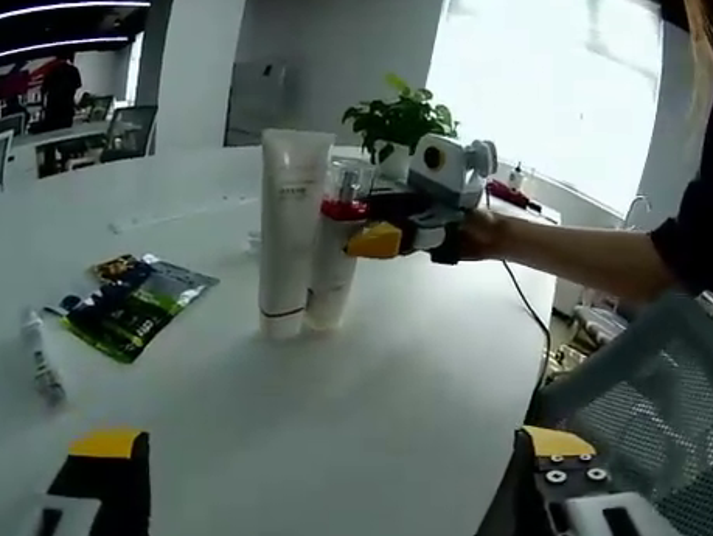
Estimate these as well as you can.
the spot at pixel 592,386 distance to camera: 239 millimetres
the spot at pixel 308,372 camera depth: 270 millimetres
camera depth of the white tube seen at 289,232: 245 millimetres
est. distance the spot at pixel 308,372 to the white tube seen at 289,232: 120 millimetres
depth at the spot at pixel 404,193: 332 millimetres
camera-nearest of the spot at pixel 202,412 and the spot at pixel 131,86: The spot at pixel 202,412
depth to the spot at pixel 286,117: 3109 millimetres
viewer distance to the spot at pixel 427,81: 2283 millimetres
